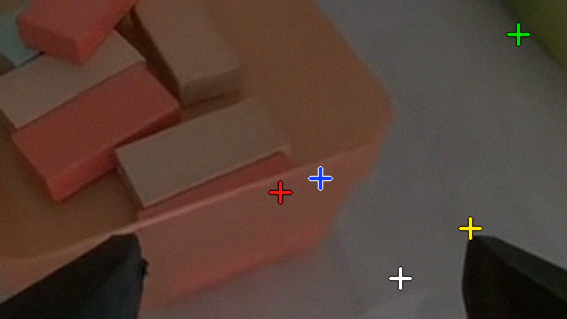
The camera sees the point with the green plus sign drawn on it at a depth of 33cm.
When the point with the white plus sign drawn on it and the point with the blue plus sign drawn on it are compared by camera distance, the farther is the point with the white plus sign drawn on it.
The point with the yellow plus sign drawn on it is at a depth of 25cm.
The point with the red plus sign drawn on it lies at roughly 18cm from the camera.
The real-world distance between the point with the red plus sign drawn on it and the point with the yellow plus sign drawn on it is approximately 10cm.
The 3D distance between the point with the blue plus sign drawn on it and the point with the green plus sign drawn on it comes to 18cm.
